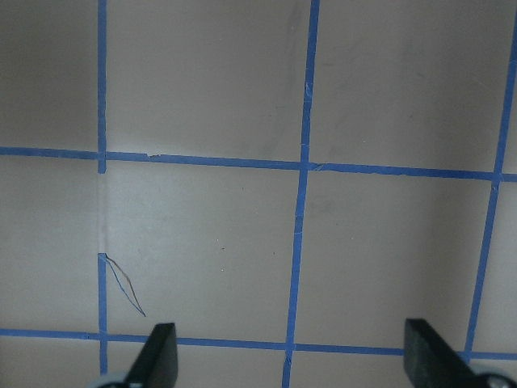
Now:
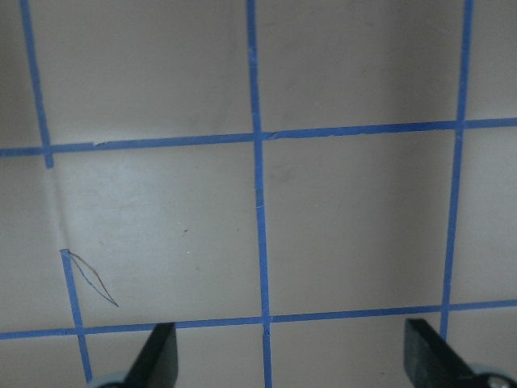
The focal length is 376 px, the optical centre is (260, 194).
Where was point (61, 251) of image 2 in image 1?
[99, 255]
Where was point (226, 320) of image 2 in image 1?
[249, 343]
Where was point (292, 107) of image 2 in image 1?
[340, 143]
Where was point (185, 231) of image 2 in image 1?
[222, 249]
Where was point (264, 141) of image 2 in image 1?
[310, 171]
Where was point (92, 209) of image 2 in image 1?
[135, 217]
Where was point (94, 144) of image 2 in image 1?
[148, 155]
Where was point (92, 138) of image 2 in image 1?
[147, 150]
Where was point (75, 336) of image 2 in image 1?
[97, 342]
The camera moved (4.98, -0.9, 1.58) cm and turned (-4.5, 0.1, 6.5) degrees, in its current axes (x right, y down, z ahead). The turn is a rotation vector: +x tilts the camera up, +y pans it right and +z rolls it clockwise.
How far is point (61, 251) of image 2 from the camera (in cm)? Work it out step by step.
Match in image 1: (99, 255)
Lens distortion: small
With the camera's turn undone = (99, 255) rotated by (4.5, -0.1, -6.5) degrees = (106, 243)
Disparity in x = 106 - 61 = 45 px
Pixels from centre = 106 - 260 = -154 px
Depth = (focal length * move right - pixels from centre * move ahead) / disparity = (376 * 4.98 - (-154) * 1.58) / 45 = (1872.48 - (-243.32)) / 45 = 2115.8 / 45 = 47.0 cm
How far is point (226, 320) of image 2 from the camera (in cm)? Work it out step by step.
Match in image 1: (249, 343)
Lens distortion: small
With the camera's turn undone = (249, 343) rotated by (4.5, -0.1, -6.5) degrees = (263, 310)
Disparity in x = 263 - 226 = 37 px
Pixels from centre = 263 - 260 = 3 px
Depth = (focal length * move right - pixels from centre * move ahead) / disparity = (376 * 4.98 - 3 * 1.58) / 37 = (1872.48 - 4.74) / 37 = 1867.74 / 37 = 50.5 cm
